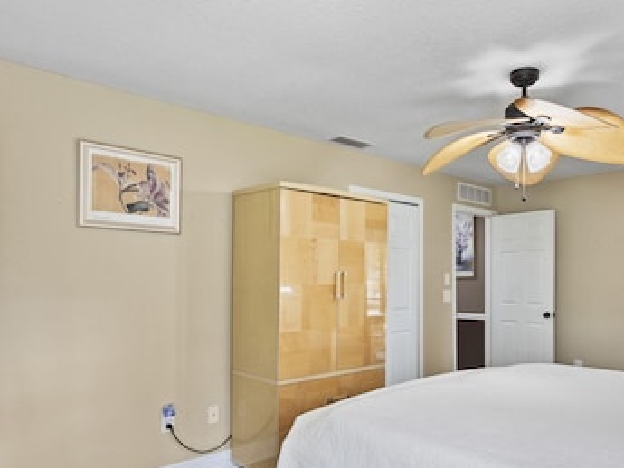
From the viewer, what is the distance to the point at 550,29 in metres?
2.19

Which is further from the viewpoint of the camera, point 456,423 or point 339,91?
point 339,91

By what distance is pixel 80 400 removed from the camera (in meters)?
2.88

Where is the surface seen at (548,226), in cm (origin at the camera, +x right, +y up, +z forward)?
(230, 6, 482)

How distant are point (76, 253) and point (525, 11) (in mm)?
2492

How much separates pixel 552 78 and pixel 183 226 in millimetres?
2284

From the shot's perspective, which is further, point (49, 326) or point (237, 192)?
point (237, 192)

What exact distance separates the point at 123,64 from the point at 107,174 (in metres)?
0.63

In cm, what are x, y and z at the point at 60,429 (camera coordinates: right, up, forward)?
(-133, -105, 281)

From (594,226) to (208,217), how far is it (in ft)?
11.5

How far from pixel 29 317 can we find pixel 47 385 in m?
0.37

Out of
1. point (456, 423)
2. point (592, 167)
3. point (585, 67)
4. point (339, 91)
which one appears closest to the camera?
point (456, 423)

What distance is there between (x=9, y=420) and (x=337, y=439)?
5.76 ft

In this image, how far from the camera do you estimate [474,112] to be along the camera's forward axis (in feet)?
10.6

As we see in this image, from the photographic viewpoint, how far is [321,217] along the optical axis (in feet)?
11.0

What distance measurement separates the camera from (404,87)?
2893 mm

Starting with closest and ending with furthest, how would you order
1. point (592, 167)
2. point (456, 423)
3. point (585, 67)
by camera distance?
point (456, 423), point (585, 67), point (592, 167)

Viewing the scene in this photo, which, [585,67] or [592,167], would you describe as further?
[592,167]

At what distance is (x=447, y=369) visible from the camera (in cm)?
491

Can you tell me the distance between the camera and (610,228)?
178 inches

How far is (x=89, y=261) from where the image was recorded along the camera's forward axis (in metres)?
2.99

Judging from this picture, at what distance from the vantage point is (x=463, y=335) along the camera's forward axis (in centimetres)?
578

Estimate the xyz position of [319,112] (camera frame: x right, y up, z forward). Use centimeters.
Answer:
(6, 75, 339)
